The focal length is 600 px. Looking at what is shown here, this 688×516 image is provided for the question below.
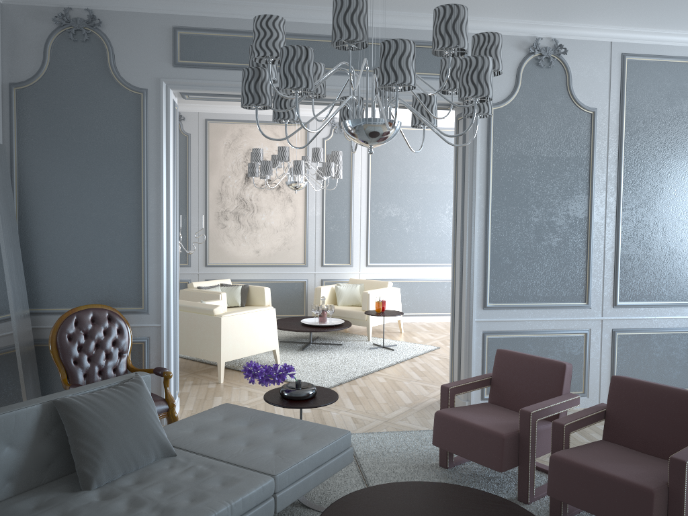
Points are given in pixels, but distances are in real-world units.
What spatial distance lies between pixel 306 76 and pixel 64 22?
99.5 inches

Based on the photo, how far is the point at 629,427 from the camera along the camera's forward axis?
279cm

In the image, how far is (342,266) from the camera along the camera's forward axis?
7.75 m

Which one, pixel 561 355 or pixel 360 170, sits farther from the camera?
pixel 360 170

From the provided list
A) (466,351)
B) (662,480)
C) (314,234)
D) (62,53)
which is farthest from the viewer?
(314,234)

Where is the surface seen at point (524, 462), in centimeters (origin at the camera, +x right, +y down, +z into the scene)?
(87, 103, 286)

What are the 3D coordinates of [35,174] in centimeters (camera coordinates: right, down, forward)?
(-193, -46, 373)

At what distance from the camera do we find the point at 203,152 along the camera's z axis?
7407 millimetres

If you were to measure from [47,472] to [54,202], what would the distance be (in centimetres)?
201

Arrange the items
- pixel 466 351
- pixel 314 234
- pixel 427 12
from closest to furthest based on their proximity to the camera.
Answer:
pixel 427 12 < pixel 466 351 < pixel 314 234

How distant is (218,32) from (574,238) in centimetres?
284

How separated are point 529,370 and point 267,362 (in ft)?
9.61

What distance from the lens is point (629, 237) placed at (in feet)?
14.3

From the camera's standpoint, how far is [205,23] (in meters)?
3.83

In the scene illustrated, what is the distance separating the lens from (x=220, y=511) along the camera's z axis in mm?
2051

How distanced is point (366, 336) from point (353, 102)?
485cm

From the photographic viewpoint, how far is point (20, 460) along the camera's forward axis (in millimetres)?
2156

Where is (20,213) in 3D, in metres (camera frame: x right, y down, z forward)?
(-2.02, -0.21, 3.72)

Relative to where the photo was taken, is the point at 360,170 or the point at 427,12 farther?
the point at 360,170

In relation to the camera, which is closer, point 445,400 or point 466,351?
point 445,400

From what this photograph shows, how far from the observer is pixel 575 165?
14.0 ft

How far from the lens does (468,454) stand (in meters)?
2.96

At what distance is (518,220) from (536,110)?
0.78 metres
